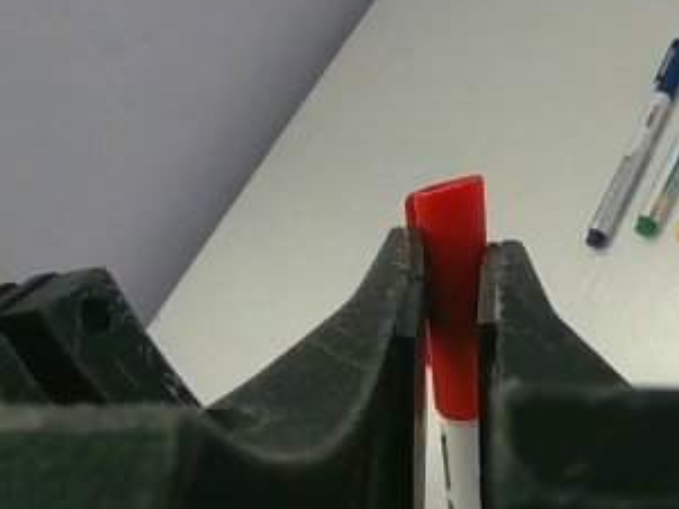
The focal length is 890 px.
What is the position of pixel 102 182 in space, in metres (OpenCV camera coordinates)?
(-0.198, -0.064, 0.805)

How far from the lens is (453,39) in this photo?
69.1 cm

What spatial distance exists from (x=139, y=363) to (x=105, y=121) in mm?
630

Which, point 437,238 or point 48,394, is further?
point 48,394

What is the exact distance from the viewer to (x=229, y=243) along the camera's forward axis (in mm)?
775

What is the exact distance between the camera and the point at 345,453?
2.57 inches

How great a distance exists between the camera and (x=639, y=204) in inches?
18.18

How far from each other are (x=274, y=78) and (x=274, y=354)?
1.074ft

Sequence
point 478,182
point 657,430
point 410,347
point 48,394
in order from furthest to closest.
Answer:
point 48,394 > point 478,182 > point 410,347 > point 657,430

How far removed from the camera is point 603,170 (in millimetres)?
495

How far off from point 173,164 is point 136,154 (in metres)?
0.03

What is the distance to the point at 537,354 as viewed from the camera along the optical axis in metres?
0.09

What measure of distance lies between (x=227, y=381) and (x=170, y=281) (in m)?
0.21

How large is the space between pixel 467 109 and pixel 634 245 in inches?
8.27

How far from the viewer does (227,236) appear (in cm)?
78.4

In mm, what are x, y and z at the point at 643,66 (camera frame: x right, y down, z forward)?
(183, -113, 511)

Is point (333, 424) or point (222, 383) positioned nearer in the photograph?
point (333, 424)

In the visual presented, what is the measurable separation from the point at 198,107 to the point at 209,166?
0.181 feet

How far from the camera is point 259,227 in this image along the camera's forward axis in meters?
0.75

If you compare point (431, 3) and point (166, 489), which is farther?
point (431, 3)

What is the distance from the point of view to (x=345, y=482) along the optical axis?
6.4 centimetres

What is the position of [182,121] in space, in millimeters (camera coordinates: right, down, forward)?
(-139, -121, 828)

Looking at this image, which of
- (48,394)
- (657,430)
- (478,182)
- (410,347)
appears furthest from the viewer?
(48,394)
